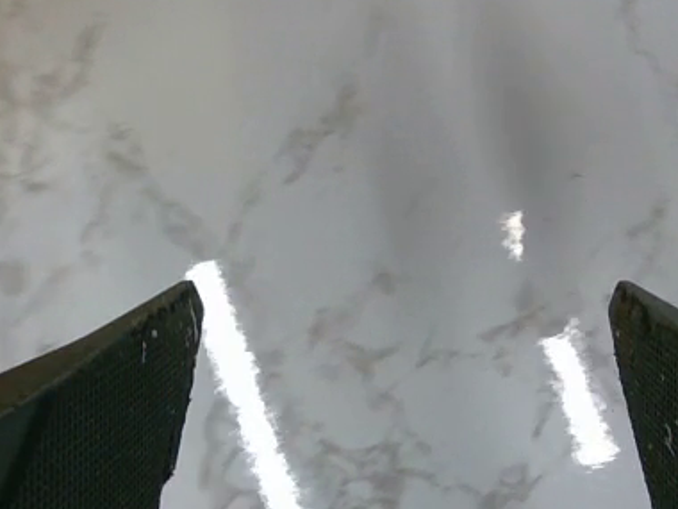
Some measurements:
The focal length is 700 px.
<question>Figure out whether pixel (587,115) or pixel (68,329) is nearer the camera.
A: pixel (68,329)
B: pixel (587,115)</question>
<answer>B</answer>
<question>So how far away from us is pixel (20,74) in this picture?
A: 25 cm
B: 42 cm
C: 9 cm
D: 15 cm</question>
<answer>A</answer>
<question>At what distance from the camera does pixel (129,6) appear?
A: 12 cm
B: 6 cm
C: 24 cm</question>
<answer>C</answer>
